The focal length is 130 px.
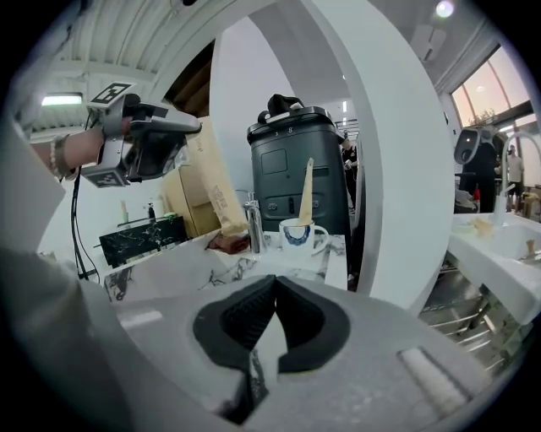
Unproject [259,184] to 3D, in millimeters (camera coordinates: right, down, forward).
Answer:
(-89, -172, 756)

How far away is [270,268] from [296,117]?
692 millimetres

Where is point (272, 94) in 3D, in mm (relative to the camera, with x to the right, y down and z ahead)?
(-19, -1642, 1399)

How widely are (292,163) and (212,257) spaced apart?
565mm

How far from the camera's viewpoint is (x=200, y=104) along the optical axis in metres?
1.54

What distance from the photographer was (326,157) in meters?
0.58

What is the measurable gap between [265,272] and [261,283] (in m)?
0.24

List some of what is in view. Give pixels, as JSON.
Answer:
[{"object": "chrome faucet", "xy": [252, 222]}, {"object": "white pillar", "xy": [397, 170]}]

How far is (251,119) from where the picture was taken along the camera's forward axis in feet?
3.34

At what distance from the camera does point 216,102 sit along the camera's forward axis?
2.260ft

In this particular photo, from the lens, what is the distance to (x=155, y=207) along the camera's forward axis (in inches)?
30.02

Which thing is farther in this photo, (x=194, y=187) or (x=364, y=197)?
(x=364, y=197)

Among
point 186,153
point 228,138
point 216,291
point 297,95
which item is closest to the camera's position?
point 216,291

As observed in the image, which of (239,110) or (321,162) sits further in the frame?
(239,110)

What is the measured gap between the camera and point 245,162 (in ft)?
3.15

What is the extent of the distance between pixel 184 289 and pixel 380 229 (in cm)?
60.0

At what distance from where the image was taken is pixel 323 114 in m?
0.51

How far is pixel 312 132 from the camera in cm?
56.8
